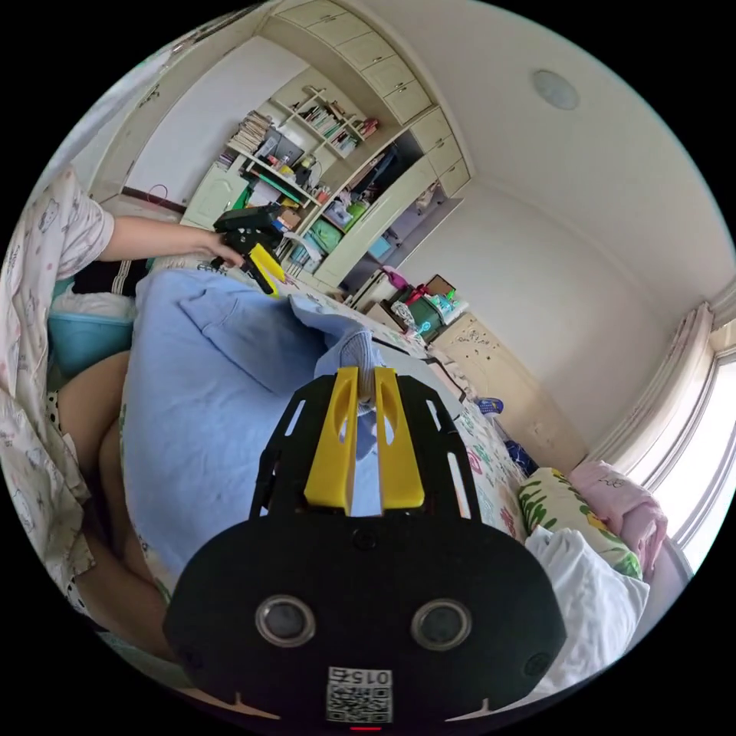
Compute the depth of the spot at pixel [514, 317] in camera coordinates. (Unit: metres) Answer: about 2.332 metres
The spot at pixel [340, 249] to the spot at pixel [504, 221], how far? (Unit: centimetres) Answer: about 253.0 centimetres
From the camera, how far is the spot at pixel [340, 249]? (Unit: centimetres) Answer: about 277.6 centimetres
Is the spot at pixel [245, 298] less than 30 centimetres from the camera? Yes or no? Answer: no
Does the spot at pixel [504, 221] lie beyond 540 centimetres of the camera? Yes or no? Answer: no
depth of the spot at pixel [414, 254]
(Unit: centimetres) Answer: about 306.8 centimetres
